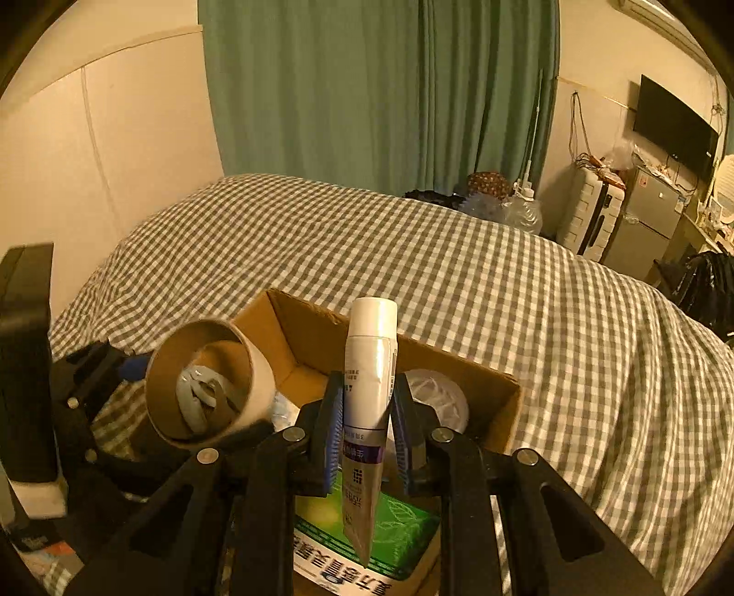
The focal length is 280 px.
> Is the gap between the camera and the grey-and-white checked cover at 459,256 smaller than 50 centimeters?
Yes.
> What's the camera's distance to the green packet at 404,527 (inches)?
4.4 inches.
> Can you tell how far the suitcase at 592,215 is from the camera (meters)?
1.039 meters.
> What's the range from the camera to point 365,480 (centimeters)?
10.0 centimeters.
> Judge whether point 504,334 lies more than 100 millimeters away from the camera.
Yes.
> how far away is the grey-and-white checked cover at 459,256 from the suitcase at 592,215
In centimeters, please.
130.9 centimeters.
